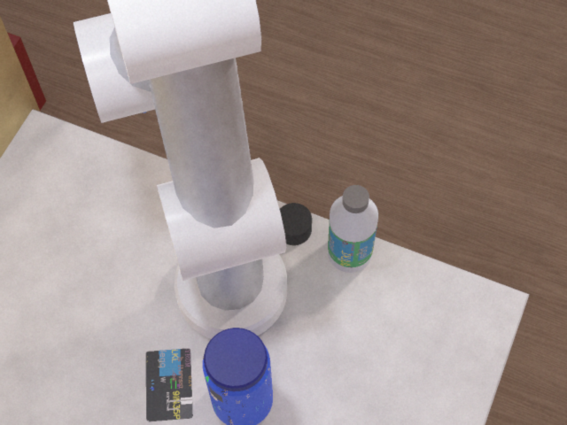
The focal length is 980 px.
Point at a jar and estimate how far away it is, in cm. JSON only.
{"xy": [238, 376], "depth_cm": 100.4}
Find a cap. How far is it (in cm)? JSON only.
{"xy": [296, 223], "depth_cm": 122.1}
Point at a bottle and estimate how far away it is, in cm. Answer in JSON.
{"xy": [352, 230], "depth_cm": 112.6}
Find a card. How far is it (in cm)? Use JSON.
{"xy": [168, 384], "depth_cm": 115.5}
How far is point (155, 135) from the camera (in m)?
2.088
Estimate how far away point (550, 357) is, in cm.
184.8
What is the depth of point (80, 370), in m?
1.166
